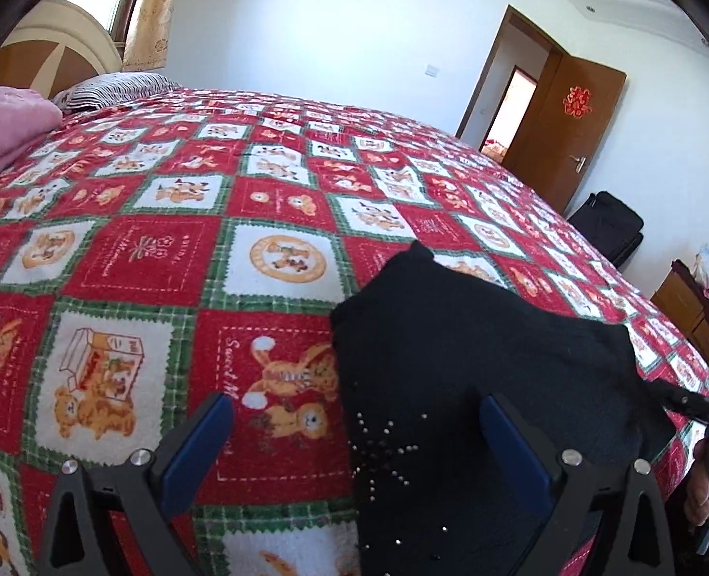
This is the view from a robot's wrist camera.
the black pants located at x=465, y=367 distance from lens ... 10.9 centimetres
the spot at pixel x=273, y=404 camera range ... 11.8 centimetres
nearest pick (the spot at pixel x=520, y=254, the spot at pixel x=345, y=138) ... the spot at pixel x=520, y=254
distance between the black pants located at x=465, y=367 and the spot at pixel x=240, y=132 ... 48.6 centimetres
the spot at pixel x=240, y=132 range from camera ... 41.9 centimetres
